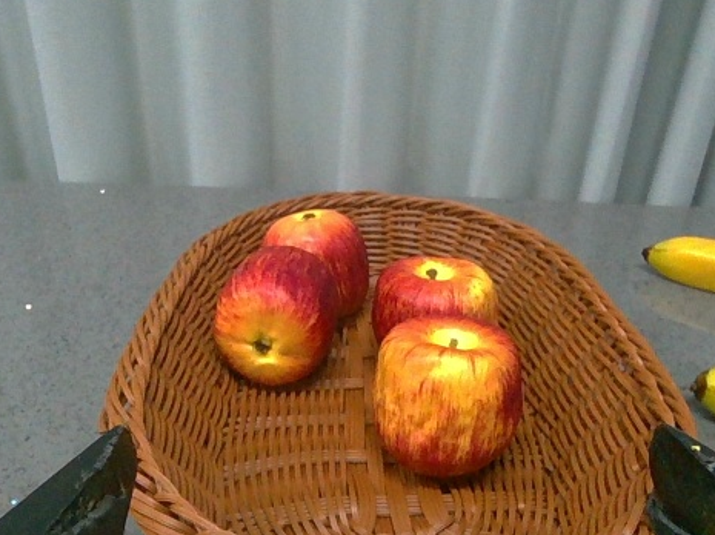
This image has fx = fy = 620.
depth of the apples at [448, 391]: 25.0cm.
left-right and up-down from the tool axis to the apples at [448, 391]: 4.1cm to the right and 8.5cm down.
